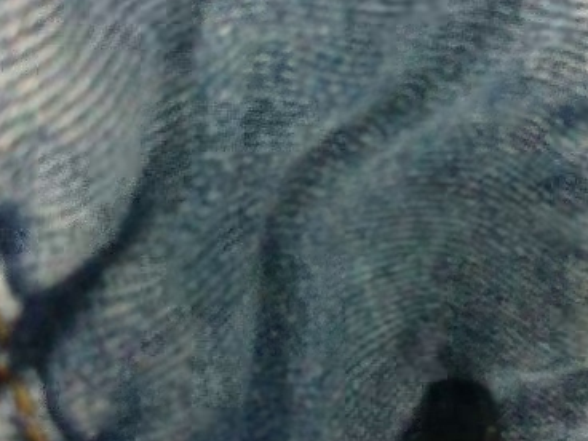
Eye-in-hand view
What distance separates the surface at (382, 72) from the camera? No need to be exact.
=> Around 11 centimetres.
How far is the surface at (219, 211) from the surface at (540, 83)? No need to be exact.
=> Around 4 centimetres.
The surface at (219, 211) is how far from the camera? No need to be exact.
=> Around 12 centimetres.
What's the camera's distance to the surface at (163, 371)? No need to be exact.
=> Around 12 centimetres.
